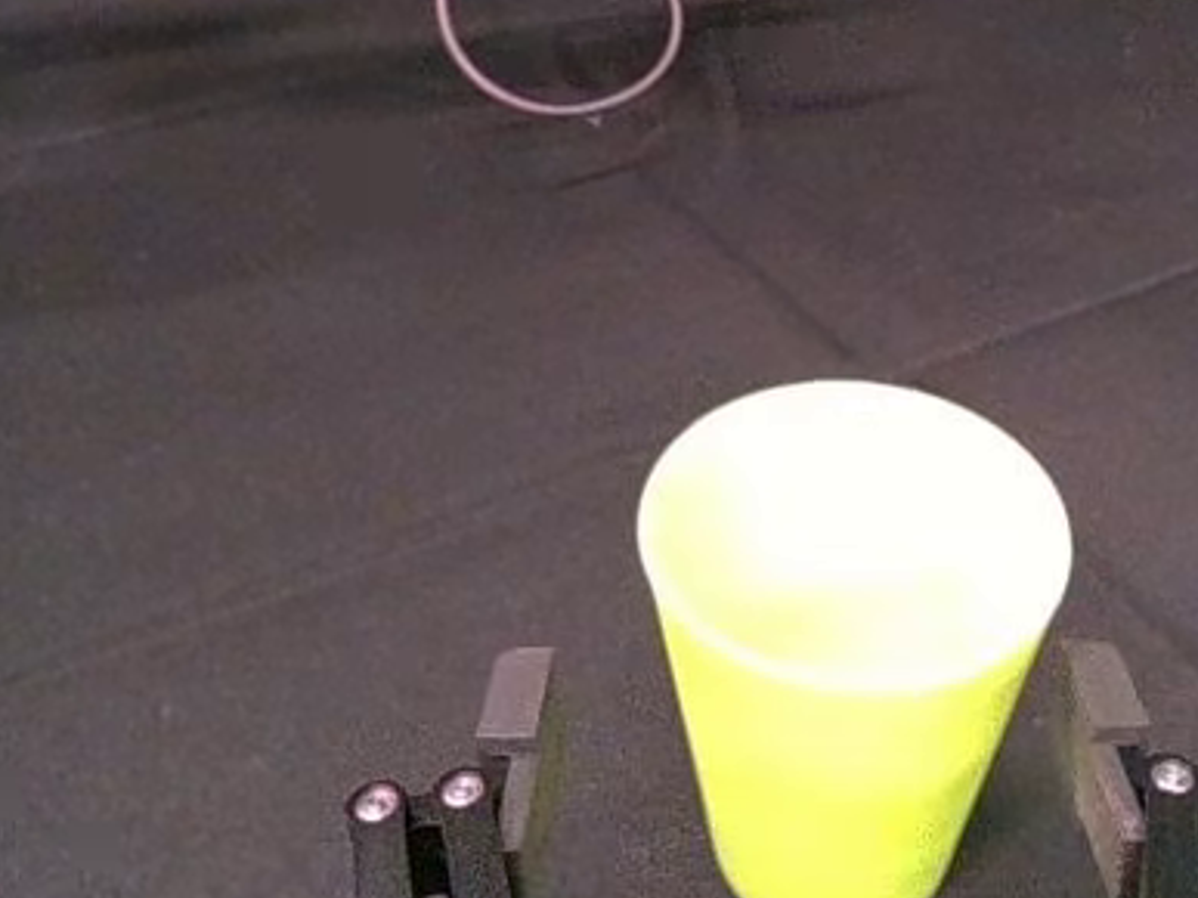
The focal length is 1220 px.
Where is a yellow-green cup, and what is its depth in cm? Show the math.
Location: (855, 552)
Opposite edges: (814, 381), (940, 883)
Apparent span = √((940 - 814)² + (883 - 381)²) = 518 px
Physical span ≈ 8.7 cm
Distance from the camera = focal length × physical span / apparent span = 1220 × 8.7 / 518 = 20.5 cm
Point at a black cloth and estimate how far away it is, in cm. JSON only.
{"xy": [286, 376], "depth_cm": 34.0}
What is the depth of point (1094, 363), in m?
0.343
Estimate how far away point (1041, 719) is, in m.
0.245
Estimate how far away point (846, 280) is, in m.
0.380
